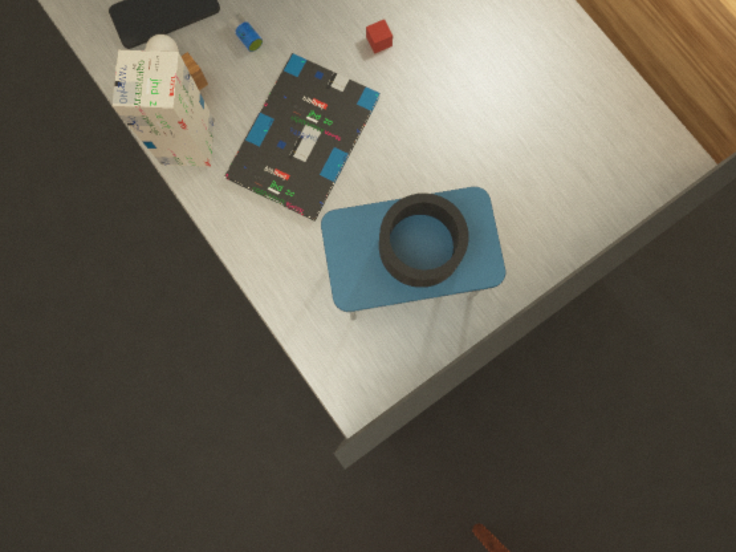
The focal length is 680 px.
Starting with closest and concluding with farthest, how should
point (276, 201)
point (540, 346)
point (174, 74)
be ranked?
point (174, 74), point (276, 201), point (540, 346)

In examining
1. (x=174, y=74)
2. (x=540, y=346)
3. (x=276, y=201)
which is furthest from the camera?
(x=540, y=346)

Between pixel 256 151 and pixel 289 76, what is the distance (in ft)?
0.40

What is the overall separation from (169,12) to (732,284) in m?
1.35

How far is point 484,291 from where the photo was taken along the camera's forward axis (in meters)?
0.93

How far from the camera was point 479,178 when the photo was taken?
0.96 metres

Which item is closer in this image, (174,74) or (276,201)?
(174,74)

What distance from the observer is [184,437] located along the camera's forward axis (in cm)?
151.6

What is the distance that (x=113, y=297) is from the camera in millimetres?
1577

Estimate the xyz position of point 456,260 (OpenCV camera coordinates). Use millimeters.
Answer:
(97, -17, 736)

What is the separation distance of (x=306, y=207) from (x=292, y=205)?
21 mm

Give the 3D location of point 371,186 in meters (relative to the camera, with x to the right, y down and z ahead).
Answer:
(0.006, -0.127, 0.960)

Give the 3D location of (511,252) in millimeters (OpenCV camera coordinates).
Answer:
(199, -32, 942)

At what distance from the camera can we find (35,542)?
57.95 inches

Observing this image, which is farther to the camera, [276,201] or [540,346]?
[540,346]

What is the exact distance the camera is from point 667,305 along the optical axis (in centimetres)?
157.7

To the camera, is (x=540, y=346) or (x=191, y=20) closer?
(x=191, y=20)

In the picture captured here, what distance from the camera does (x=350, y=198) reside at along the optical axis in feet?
3.14

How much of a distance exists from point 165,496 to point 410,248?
101.0 centimetres

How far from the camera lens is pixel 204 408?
1.53m

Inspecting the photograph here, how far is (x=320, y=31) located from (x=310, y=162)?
0.21m

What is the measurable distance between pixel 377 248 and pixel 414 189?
202 mm

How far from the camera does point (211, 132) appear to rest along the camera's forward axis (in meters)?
0.96
